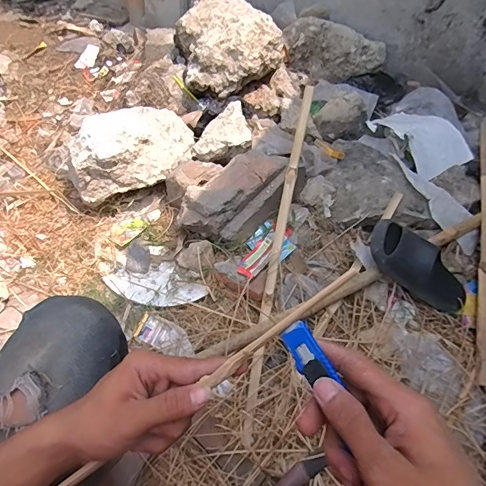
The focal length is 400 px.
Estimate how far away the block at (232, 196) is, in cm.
105.5
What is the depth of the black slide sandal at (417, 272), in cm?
94.2
